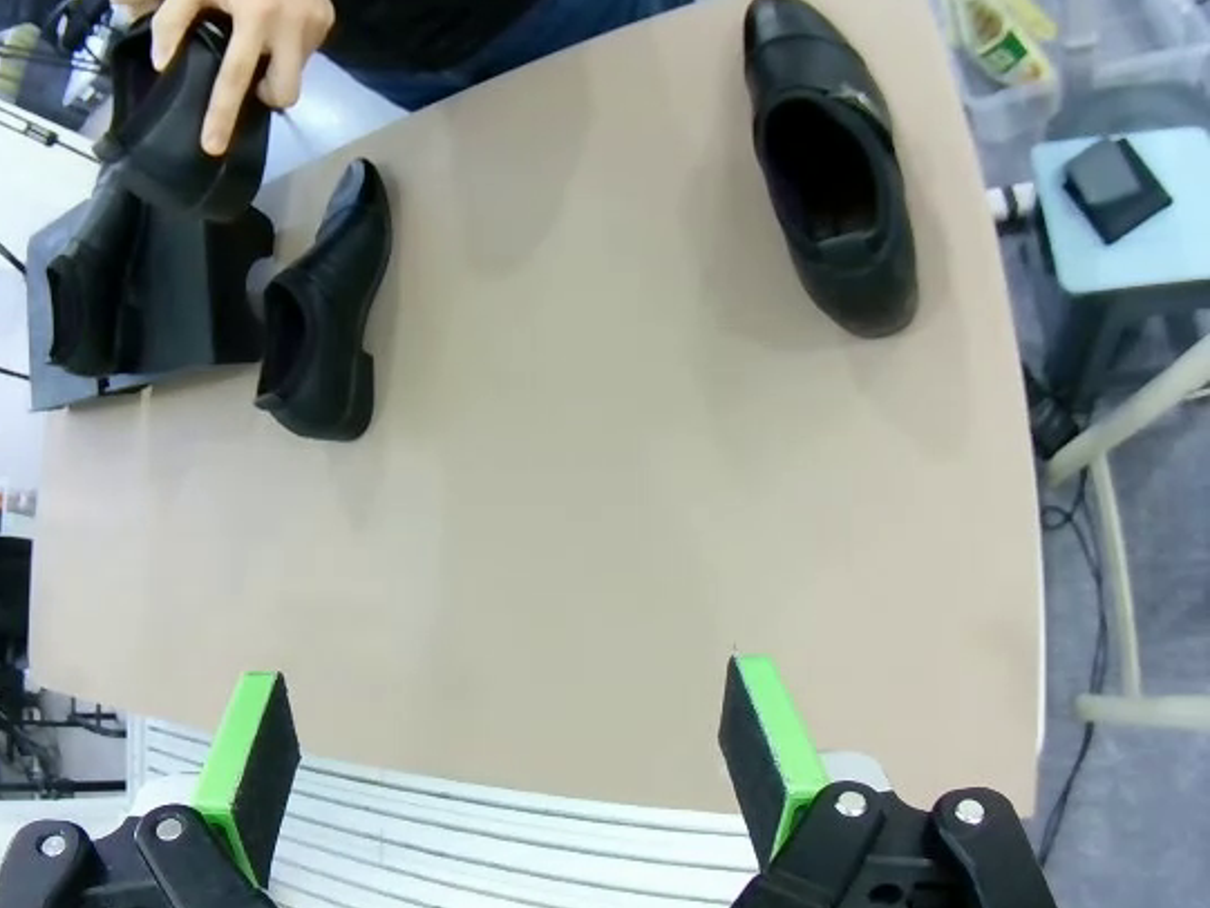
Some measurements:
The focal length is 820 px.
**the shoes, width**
Around 9.2cm, I'd say.

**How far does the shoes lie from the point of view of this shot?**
It's roughly 64.1cm from the lens.

